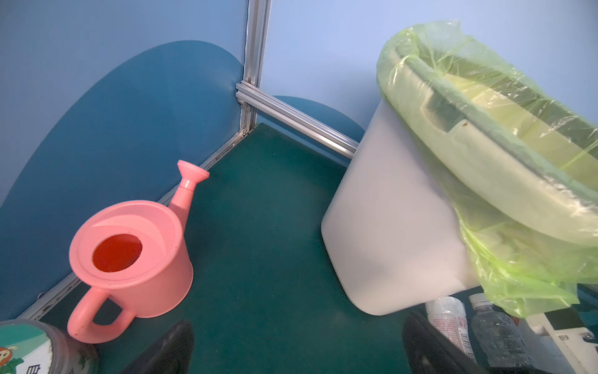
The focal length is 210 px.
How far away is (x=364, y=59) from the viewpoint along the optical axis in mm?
405

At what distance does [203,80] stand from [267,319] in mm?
394

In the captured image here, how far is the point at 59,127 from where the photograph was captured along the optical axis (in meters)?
0.22

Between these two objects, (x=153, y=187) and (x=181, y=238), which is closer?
(x=181, y=238)

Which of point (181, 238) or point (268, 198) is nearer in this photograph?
point (181, 238)

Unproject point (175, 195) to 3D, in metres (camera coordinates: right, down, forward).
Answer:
(-0.159, -0.009, 0.278)

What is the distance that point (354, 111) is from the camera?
47.0cm

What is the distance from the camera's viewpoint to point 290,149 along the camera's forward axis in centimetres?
54.2

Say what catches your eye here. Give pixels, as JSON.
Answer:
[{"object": "pink watering can", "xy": [129, 252]}]

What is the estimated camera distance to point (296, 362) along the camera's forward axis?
289 mm

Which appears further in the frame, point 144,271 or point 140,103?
point 140,103

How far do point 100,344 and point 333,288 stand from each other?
318 millimetres

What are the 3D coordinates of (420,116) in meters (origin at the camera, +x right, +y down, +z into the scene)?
(0.099, -0.063, 0.165)

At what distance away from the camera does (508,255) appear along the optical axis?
15.4 centimetres

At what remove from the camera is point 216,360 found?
266 mm

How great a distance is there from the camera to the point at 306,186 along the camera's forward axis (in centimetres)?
48.3

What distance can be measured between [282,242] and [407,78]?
0.963ft

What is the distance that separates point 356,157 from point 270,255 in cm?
20.9
